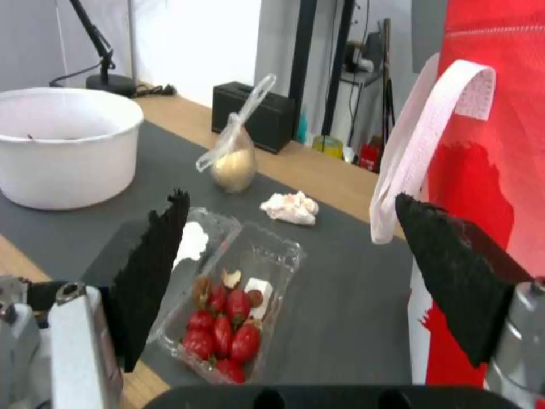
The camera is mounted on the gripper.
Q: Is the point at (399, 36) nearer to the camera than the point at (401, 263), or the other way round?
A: point at (401, 263)
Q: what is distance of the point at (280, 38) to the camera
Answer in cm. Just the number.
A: 93.7
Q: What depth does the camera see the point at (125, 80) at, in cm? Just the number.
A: 94.5
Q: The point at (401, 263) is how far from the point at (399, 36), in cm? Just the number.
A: 271.5
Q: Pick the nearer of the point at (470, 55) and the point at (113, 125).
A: point at (470, 55)
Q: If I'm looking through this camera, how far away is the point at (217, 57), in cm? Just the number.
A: 90.7
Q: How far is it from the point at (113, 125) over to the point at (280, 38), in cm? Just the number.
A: 59.4
